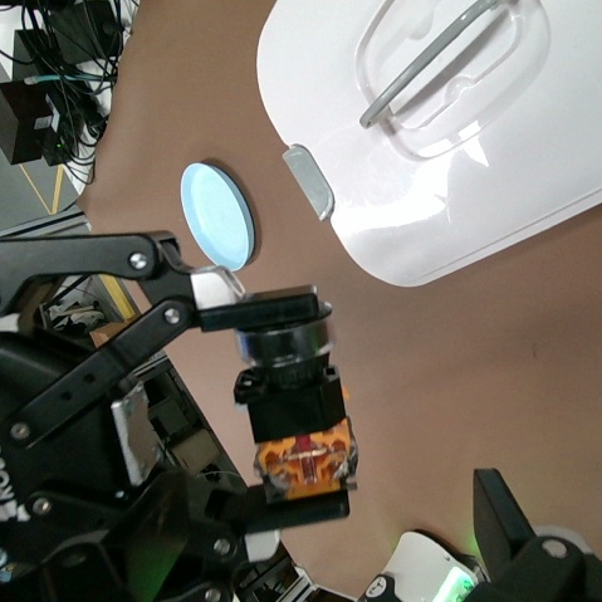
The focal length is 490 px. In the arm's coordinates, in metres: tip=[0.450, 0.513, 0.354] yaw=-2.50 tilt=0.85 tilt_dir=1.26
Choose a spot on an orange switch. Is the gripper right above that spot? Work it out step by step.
Orange switch: at (290, 401)
Spot straight below the gripper: (341, 469)
Gap right in the picture ~ -0.018 m
Gap up in the picture ~ 0.022 m
Picture right, in the arm's axes = (cos(yaw), sin(yaw)) = (cos(-2.50), sin(-2.50)) = (-0.801, -0.598)
Picture up, in the arm's axes = (-sin(yaw), cos(yaw)) = (0.598, -0.801)
Move = gap right * picture right + gap up * picture up = -0.018 * (-0.801, -0.598) + 0.022 * (0.598, -0.801) = (0.028, -0.007) m
Goal = tip + move = (0.450, 0.513) + (0.028, -0.007) = (0.478, 0.506) m
Length of the move = sqrt(0.028**2 + (-0.007)**2) = 0.029 m
Lined up (within 0.02 m)? 0.029 >= 0.02, so no
